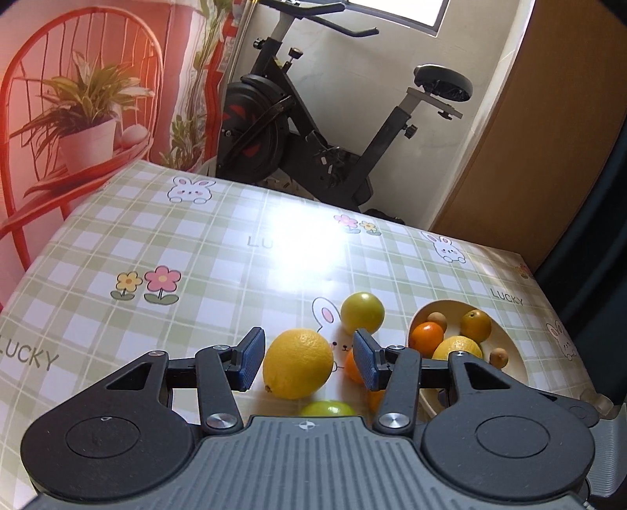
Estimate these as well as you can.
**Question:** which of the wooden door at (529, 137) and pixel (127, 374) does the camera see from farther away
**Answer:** wooden door at (529, 137)

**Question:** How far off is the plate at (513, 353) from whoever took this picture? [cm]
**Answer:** 31

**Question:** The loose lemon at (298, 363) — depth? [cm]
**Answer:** 21

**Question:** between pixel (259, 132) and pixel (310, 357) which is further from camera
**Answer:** pixel (259, 132)

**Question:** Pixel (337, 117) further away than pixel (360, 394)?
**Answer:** Yes.

